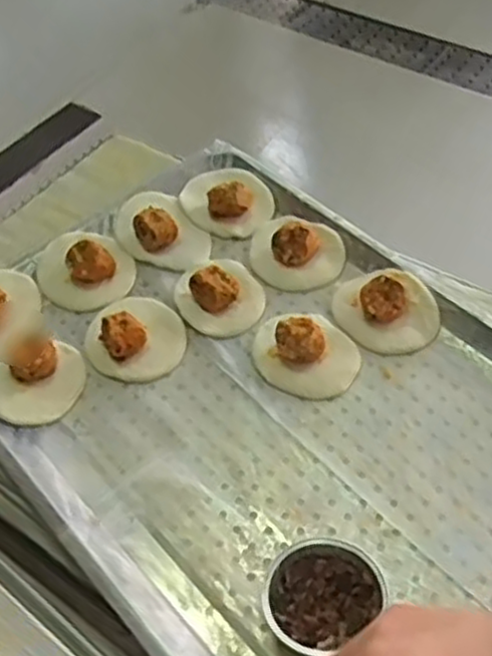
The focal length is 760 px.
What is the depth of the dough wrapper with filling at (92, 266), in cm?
74.1
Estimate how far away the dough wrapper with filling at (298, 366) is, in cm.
67.0
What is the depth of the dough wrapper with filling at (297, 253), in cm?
74.8
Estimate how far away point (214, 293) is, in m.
0.700
